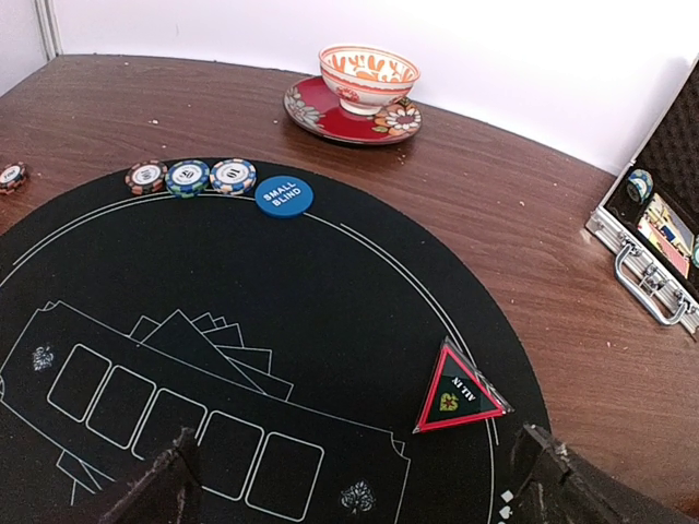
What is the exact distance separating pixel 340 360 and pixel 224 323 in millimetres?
78

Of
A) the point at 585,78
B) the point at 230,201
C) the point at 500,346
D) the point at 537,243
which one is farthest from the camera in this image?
the point at 585,78

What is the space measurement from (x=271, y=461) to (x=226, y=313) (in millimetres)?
99

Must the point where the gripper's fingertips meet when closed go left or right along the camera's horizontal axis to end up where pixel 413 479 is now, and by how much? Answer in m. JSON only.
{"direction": "right", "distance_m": 0.032}

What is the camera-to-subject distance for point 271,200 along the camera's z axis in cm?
29.6

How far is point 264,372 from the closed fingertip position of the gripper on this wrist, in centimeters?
13.3

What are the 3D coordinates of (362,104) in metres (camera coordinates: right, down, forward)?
(0.008, -0.172, 0.389)

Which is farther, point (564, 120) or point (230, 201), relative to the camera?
point (564, 120)

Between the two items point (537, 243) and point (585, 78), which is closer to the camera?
point (537, 243)

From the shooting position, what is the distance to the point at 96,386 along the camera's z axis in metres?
0.181

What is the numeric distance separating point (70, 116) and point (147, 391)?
1.243 feet

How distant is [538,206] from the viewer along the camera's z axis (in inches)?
14.64

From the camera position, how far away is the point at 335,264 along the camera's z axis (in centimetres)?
27.2

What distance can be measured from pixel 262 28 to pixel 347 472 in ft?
1.750

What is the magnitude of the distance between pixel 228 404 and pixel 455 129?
1.320 feet

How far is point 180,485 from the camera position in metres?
0.078

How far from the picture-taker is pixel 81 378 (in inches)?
7.15

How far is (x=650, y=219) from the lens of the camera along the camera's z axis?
37.9 cm

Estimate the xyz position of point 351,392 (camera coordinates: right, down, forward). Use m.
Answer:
(-0.002, 0.081, 0.215)

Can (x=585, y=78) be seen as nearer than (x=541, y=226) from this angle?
No

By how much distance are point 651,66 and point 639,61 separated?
0.023 meters

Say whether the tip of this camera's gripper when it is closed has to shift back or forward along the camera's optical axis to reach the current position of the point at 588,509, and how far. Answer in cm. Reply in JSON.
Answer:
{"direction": "back", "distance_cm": 3.7}

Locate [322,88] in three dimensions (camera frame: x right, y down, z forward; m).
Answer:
(-0.039, -0.204, 0.413)

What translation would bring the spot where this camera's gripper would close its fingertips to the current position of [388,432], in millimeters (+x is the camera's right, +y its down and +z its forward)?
(18, 48, 110)

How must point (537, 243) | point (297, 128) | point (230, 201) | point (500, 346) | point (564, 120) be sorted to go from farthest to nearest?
point (564, 120), point (297, 128), point (537, 243), point (230, 201), point (500, 346)

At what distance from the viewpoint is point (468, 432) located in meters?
0.208

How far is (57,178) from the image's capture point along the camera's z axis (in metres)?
0.280
